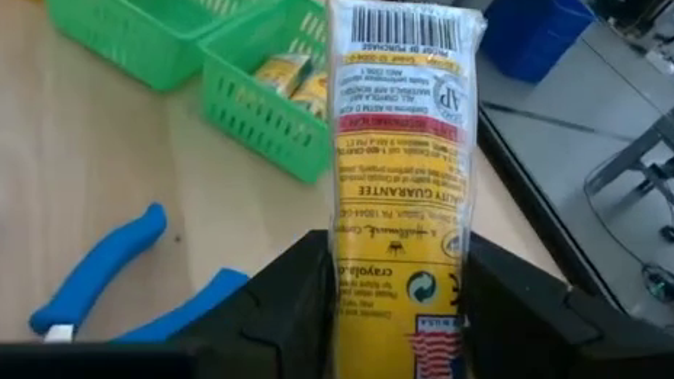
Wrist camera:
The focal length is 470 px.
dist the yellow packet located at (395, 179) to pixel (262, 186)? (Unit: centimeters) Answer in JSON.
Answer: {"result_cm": 21.8}
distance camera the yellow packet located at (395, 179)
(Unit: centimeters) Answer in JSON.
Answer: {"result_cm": 9.0}
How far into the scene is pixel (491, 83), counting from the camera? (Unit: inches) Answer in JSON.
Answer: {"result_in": 116.8}
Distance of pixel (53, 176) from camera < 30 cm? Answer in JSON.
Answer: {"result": true}
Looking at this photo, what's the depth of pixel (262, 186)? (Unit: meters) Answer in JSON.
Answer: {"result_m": 0.300}
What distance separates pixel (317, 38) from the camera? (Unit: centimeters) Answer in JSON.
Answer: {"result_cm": 39.3}
